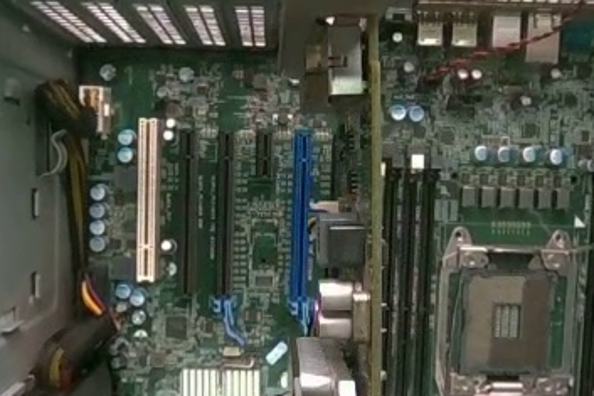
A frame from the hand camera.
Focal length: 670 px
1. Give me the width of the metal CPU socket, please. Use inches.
~1.9 in
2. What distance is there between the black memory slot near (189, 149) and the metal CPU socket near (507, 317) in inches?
~7.8 in
